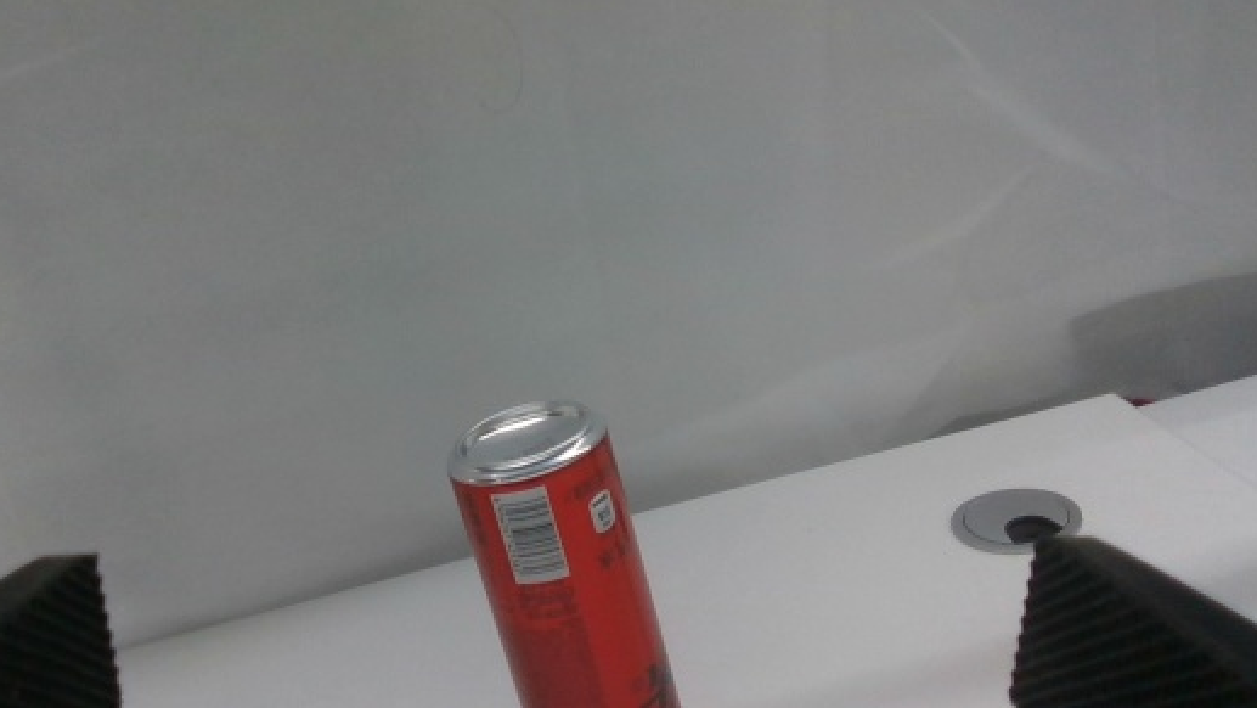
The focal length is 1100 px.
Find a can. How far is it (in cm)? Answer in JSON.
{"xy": [570, 587], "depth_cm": 34.5}
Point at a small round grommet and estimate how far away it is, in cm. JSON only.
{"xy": [1015, 519], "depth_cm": 49.6}
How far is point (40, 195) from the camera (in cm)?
54.5
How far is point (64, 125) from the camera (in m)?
0.537
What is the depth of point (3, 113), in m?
0.533
